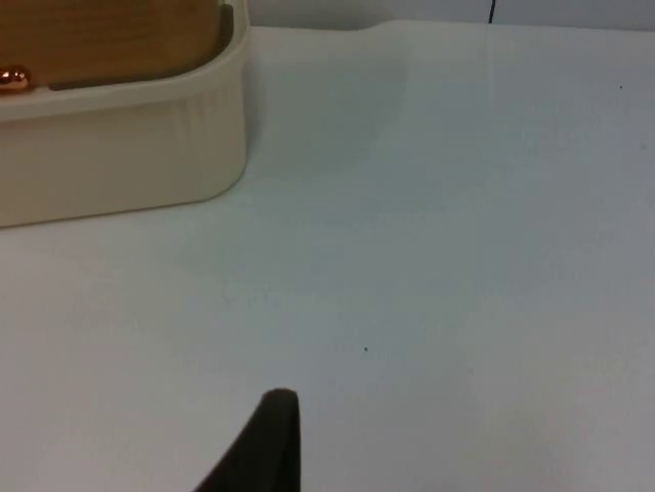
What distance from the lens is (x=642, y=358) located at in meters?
0.443

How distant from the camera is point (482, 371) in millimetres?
437

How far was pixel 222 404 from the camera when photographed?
42.3 cm

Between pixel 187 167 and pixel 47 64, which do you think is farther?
pixel 187 167

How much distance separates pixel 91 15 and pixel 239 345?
0.807 feet

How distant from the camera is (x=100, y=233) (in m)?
0.528

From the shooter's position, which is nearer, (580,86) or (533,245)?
(533,245)

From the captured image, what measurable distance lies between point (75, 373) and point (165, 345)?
63 millimetres

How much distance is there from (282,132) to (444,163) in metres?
0.160

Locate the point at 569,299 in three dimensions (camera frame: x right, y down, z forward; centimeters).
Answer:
(18.4, 2.7, 47.7)

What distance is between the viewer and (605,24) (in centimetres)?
72.4

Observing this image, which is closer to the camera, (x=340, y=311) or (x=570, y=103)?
(x=340, y=311)

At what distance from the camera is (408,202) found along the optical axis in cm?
54.7

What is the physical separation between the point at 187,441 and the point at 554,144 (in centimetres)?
42.5

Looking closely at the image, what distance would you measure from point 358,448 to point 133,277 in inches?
8.87

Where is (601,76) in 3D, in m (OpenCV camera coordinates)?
(0.290, -0.198, 0.665)

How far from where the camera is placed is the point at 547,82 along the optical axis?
0.659 meters

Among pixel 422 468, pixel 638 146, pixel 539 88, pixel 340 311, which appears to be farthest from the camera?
pixel 539 88

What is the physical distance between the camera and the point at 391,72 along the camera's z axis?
0.677m

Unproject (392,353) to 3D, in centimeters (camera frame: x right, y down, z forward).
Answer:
(4.7, 6.4, 44.7)

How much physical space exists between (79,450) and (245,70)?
0.439 m

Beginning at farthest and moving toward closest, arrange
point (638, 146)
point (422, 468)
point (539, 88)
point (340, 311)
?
1. point (539, 88)
2. point (638, 146)
3. point (340, 311)
4. point (422, 468)

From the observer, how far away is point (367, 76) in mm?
672
